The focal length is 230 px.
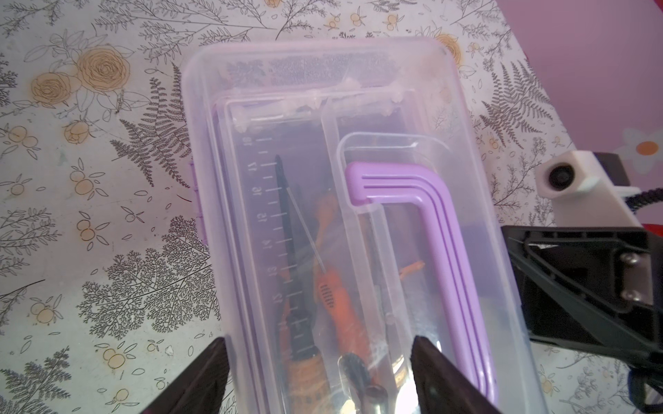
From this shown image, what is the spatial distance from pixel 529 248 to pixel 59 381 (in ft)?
1.116

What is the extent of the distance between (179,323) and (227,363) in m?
0.134

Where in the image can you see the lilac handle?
[430, 222]

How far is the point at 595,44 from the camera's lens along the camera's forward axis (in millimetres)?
308

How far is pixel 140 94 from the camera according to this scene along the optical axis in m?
0.208

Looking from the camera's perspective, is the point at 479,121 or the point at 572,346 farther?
the point at 479,121

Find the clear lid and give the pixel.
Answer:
(287, 90)

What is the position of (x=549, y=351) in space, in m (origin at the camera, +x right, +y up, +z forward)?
(0.267, -0.146, 0.270)

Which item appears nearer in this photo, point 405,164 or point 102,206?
point 405,164

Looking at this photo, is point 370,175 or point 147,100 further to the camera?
point 147,100

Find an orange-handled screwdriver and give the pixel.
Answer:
(337, 301)

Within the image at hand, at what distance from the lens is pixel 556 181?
0.191 meters

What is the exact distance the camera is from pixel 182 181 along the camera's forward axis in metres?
0.207

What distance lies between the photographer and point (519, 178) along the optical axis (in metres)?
0.292

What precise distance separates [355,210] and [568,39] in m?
0.457

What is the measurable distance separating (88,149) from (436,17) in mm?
400

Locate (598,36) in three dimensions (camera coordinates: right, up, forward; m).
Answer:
(0.361, 0.220, 0.303)

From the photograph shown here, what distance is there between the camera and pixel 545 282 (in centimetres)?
13.7

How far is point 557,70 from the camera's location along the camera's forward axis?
346 millimetres

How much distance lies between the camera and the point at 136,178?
20.0 cm
